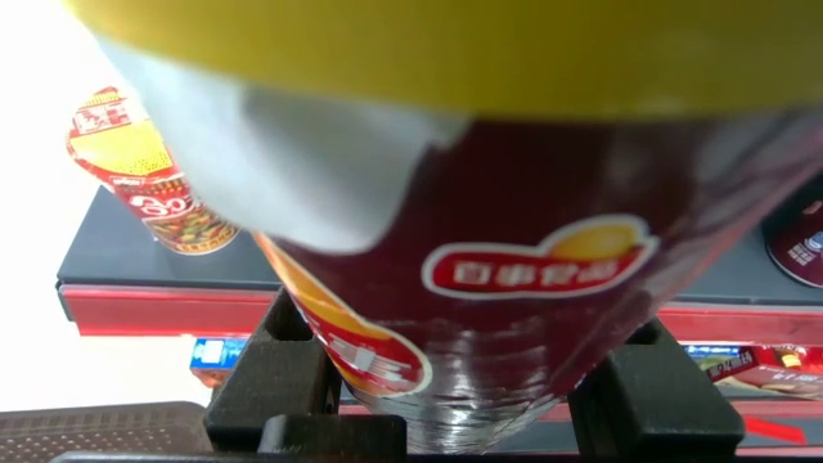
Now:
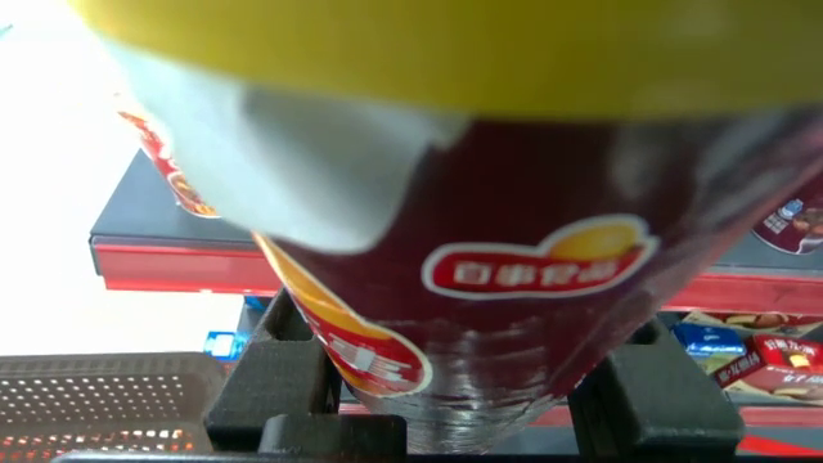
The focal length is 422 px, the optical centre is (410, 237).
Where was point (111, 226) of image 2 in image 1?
[80, 271]
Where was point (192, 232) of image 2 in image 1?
[173, 274]
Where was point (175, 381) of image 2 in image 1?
[162, 433]
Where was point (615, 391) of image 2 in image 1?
on the gripper
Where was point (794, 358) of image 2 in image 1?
[786, 358]
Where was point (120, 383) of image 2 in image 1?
[102, 437]
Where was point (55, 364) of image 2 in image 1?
[28, 422]
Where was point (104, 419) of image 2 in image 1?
out of view
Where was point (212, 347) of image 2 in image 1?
[201, 353]
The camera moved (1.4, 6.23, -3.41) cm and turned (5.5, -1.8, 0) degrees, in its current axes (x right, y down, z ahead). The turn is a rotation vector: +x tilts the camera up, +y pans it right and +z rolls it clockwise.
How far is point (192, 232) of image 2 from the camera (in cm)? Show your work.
In image 1: (173, 274)
Lens distortion: small
Corrected for the turn = (173, 274) rotated by (-5.5, 1.8, 0) degrees = (187, 314)
Parallax in y = 314 − 232 = 82 px
Pixels from centre = 314 − 237 = 77 px
Depth = (focal length × move down − pixels from centre × move ahead) / parallax = (422 × 6.23 − 77 × (-3.41)) / 82 = (2629.06 − (-262.57)) / 82 = 2891.63 / 82 = 35.3 cm
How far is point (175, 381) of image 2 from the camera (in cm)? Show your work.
In image 1: (162, 433)
Lens distortion: small
Corrected for the turn = (162, 433) rotated by (-5.5, 1.8, 0) degrees = (168, 481)
Parallax in y = 481 − 381 = 100 px
Pixels from centre = 481 − 237 = 244 px
Depth = (focal length × move down − pixels from centre × move ahead) / parallax = (422 × 6.23 − 244 × (-3.41)) / 100 = (2629.06 − (-832.04)) / 100 = 3461.1 / 100 = 34.6 cm
